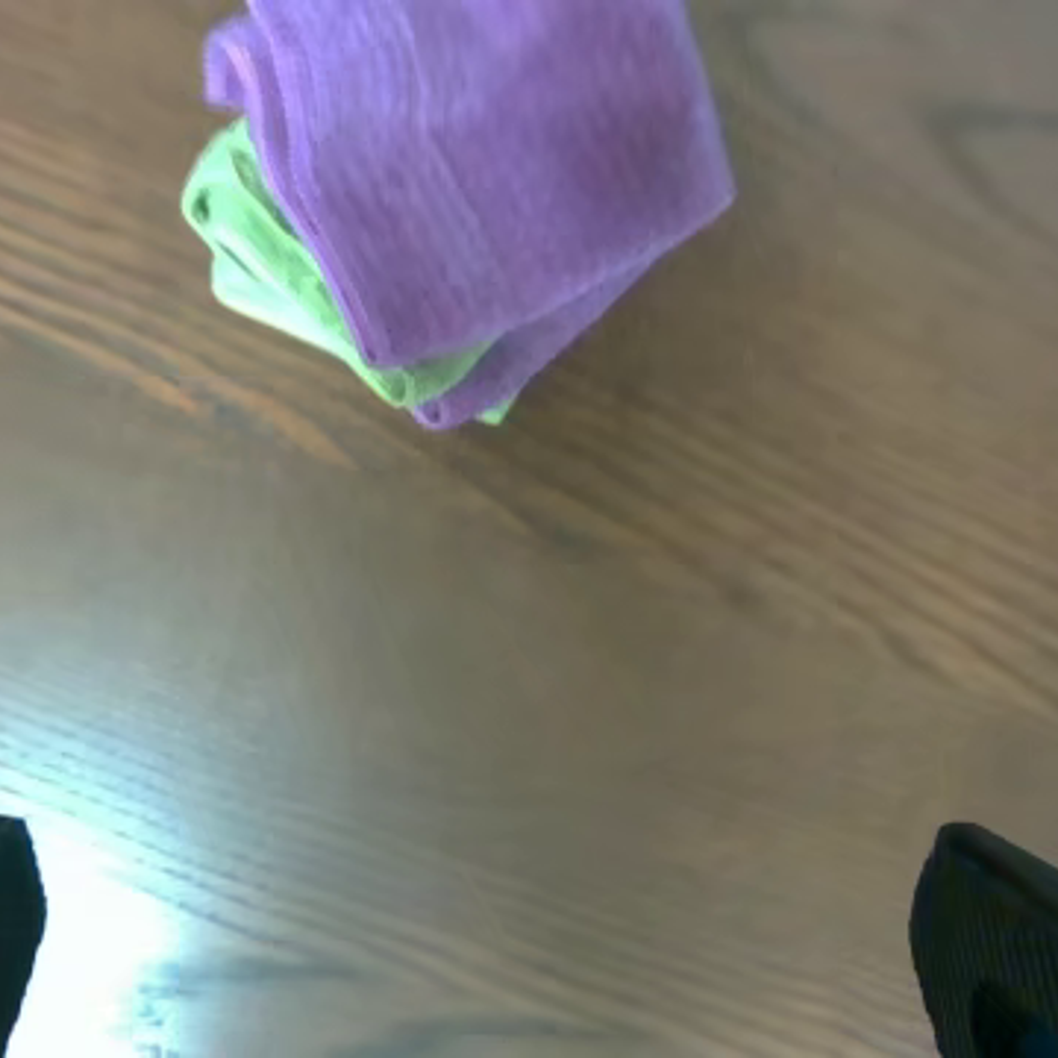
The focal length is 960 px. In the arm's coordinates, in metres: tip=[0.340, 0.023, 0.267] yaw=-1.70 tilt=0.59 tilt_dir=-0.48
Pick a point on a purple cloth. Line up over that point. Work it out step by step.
Purple cloth: pixel (492, 136)
Going straight down, the gripper lands at: (302, 688)
Error right in the picture ≈ 0.049 m
Error up in the picture ≈ 0.177 m
Picture right, in the arm's axes = (cos(yaw), sin(yaw)) = (cos(-1.70), sin(-1.70)) = (-0.129, -0.992)
Picture up, in the arm's axes = (-sin(yaw), cos(yaw)) = (0.992, -0.129)
Move = error right × picture right + error up × picture up = 0.049 × (-0.129, -0.992) + 0.177 × (0.992, -0.129) = (0.169, -0.071) m
Target = tip + move = (0.340, 0.023) + (0.169, -0.071) = (0.509, -0.048) m
Distance to move = √(0.169² + (-0.071)²) = 0.183 m
Already lined up (within 0.02 m)? 0.183 ≥ 0.02, so no
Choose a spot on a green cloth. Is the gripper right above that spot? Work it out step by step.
Green cloth: pixel (268, 280)
Going straight down, the gripper lands at: (302, 688)
Error right in the picture ≈ -0.019 m
Error up in the picture ≈ 0.135 m
Picture right, in the arm's axes = (cos(yaw), sin(yaw)) = (cos(-1.70), sin(-1.70)) = (-0.129, -0.992)
Picture up, in the arm's axes = (-sin(yaw), cos(yaw)) = (0.992, -0.129)
Move = error right × picture right + error up × picture up = -0.019 × (-0.129, -0.992) + 0.135 × (0.992, -0.129) = (0.136, 0.001) m
Target = tip + move = (0.340, 0.023) + (0.136, 0.001) = (0.476, 0.024) m
Distance to move = √(0.136² + 0.001²) = 0.136 m
Lined up (within 0.02 m)? 0.136 ≥ 0.02, so no
